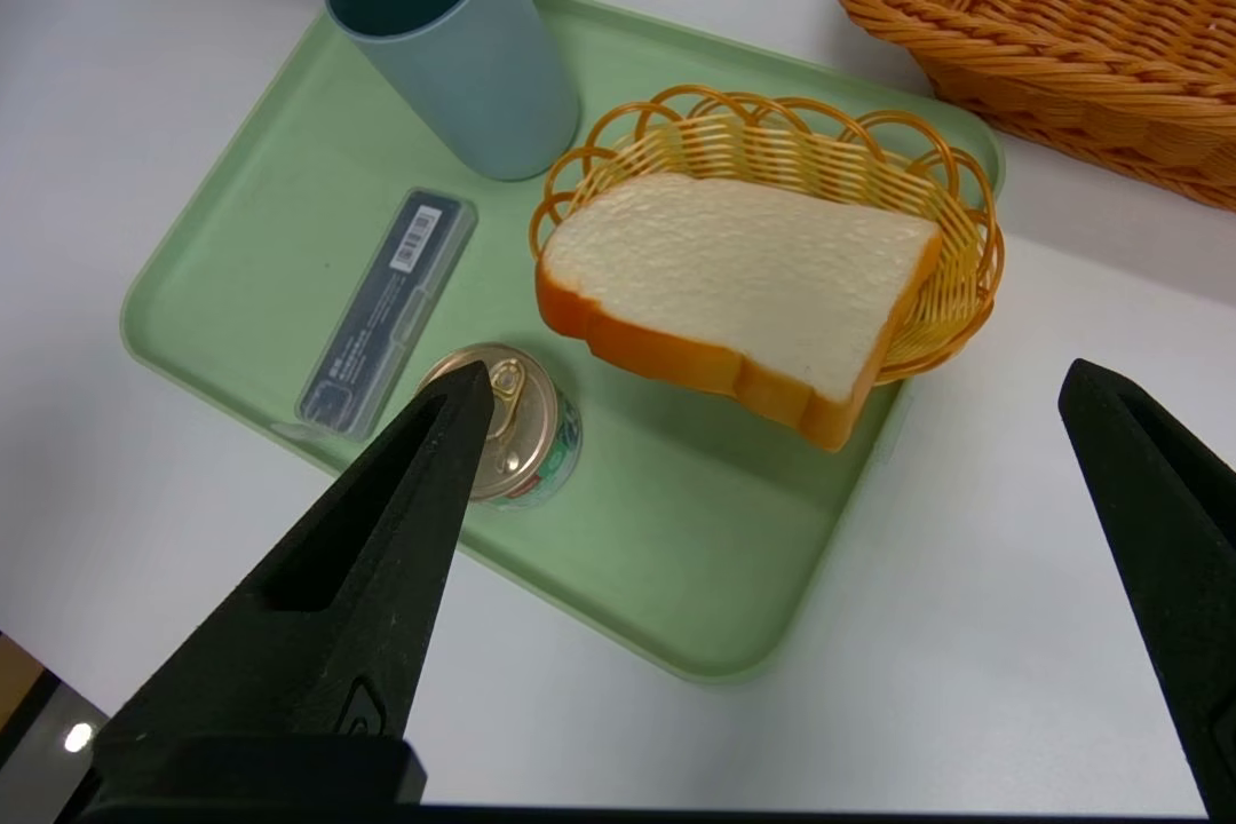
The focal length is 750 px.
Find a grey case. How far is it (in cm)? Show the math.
Position in the image: (386, 309)
Opposite edges: (325, 434), (447, 194)
Size in the image = sqrt((447 - 325)^2 + (434 - 194)^2) = 269 px
Physical size: about 12.7 cm
Depth = focal length * physical size / size in the image = 750 * 12.7 / 269 = 35.4 cm
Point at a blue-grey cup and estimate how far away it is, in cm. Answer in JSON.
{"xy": [464, 69], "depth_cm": 29.0}
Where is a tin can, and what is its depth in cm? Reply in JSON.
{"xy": [527, 428], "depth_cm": 29.4}
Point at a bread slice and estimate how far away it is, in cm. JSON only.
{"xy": [738, 275], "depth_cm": 25.8}
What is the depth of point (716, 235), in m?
0.276
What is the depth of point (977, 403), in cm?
30.1
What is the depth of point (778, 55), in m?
0.354
